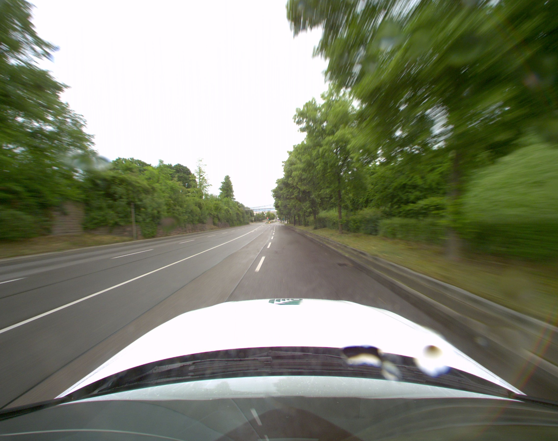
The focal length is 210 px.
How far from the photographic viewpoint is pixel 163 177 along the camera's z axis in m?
24.7

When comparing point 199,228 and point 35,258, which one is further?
point 199,228

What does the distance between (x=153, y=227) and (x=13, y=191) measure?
8.65 meters

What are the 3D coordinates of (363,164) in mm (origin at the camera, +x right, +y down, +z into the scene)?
(3273, -2206, 8512)

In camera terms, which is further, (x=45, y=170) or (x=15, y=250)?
(x=45, y=170)

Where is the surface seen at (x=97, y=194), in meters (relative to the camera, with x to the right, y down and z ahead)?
(-13.68, -1.80, 15.39)

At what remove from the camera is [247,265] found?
288 inches

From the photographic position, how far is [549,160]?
9.55 metres

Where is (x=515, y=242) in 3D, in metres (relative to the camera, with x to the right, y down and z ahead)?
(4.77, 0.47, 4.29)

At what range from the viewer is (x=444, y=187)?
516 inches

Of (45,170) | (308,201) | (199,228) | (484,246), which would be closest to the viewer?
(484,246)

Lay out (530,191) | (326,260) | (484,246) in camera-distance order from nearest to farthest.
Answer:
(484,246) < (326,260) < (530,191)

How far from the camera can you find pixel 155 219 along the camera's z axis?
62.2 ft

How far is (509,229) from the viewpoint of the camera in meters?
4.28

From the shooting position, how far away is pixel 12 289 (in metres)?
5.04

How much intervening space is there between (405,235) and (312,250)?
13.7ft

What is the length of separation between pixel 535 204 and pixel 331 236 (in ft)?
29.2

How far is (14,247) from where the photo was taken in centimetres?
958

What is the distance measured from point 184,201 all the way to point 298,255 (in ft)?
85.4

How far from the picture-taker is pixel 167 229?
21070 mm

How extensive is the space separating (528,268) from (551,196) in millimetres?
6761

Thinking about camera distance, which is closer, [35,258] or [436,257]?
[436,257]

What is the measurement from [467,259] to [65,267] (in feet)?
40.2
